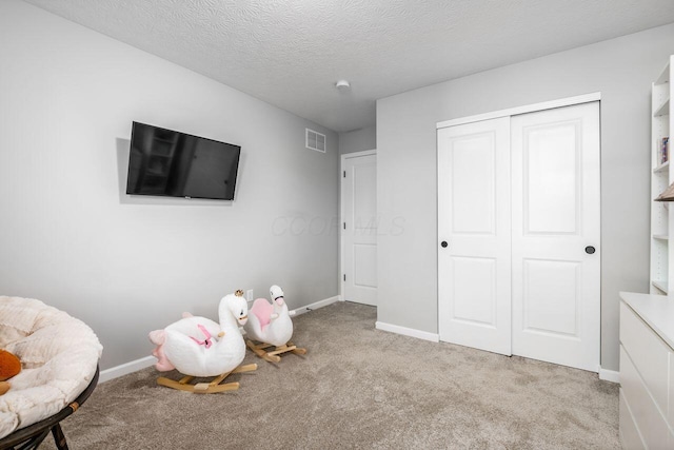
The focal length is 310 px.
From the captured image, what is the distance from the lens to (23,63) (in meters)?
1.83

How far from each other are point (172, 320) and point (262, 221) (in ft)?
4.22

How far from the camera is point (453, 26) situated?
2.08 meters

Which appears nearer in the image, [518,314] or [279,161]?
[518,314]

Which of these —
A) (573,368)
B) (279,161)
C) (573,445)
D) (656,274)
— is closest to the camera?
(573,445)

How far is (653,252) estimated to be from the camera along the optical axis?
6.60 ft

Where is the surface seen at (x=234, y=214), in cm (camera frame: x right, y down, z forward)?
(-102, -10, 307)

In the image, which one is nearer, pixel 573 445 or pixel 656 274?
pixel 573 445

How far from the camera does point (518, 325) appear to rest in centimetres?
258

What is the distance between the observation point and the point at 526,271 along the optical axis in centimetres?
254

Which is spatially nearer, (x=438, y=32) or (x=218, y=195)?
(x=438, y=32)

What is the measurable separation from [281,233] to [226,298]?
4.72ft

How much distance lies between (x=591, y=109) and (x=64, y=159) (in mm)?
3678

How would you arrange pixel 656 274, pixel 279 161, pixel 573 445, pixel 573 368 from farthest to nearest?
pixel 279 161 > pixel 573 368 > pixel 656 274 > pixel 573 445

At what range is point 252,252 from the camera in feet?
10.7

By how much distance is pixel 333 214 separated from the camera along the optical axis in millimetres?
4387

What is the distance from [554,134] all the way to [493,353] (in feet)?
6.11

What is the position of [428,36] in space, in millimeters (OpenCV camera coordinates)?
(645, -1336, 2182)

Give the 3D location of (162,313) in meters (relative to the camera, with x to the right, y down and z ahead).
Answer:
(-1.42, 0.72, 2.51)

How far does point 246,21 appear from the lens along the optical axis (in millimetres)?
2012

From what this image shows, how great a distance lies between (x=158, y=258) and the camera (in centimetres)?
248

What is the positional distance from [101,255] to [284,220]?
1819 mm

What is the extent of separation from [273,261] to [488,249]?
7.22ft
